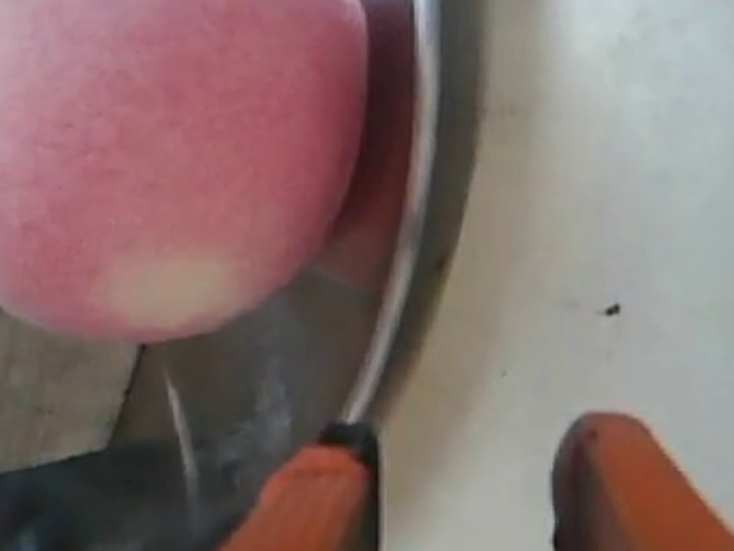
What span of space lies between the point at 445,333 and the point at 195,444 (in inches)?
3.38

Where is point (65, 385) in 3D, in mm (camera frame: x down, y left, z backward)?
(27, 75, -283)

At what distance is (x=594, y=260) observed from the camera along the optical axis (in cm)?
19.0

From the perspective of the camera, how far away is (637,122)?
0.181 metres

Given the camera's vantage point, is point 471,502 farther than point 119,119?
Yes

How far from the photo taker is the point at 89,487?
0.993 ft

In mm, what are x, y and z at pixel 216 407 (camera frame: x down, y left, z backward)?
(32, 36, -269)

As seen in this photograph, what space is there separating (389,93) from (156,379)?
11.6 cm

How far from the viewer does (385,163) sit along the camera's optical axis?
213mm

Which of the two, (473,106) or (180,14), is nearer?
(180,14)

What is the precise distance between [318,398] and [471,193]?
58 millimetres

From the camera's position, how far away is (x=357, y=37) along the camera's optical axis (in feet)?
0.674

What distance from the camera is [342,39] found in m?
0.199

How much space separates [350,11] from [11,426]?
0.143 metres

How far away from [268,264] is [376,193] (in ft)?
0.097

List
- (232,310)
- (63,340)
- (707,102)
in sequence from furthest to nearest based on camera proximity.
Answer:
(63,340) > (232,310) > (707,102)

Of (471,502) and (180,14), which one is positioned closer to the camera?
(180,14)

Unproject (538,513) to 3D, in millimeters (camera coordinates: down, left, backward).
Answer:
(46, -33, -205)

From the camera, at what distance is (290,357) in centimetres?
24.5

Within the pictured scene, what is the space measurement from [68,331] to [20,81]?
0.048 m

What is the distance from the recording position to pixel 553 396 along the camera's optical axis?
20.0 centimetres

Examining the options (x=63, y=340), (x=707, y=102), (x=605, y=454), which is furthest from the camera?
(x=63, y=340)

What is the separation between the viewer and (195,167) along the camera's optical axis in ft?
0.595
